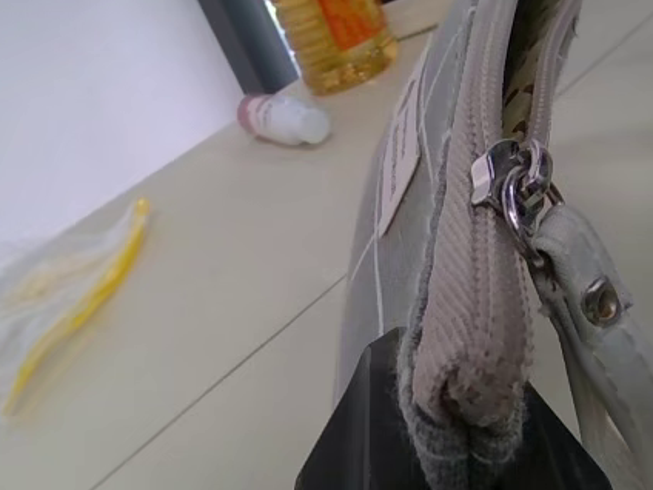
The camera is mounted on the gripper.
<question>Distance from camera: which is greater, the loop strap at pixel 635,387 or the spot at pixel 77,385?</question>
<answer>The spot at pixel 77,385, by depth.</answer>
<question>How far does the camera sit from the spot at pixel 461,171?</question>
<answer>Roughly 0.081 m.</answer>
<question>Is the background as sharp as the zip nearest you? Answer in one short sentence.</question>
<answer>No, the background is blurrier than the zip.</answer>
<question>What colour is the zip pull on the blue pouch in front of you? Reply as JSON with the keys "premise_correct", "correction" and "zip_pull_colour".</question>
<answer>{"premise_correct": false, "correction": "The pouch is grey, not blue.", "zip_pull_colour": "silver"}</answer>
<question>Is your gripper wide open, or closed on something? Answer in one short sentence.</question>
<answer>It's closed on the end of the grey zipped pouch.</answer>
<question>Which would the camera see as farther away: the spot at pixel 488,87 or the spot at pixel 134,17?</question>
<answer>The spot at pixel 134,17 is the farther one.</answer>
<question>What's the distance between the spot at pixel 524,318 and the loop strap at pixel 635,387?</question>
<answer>Approximately 0.024 m.</answer>
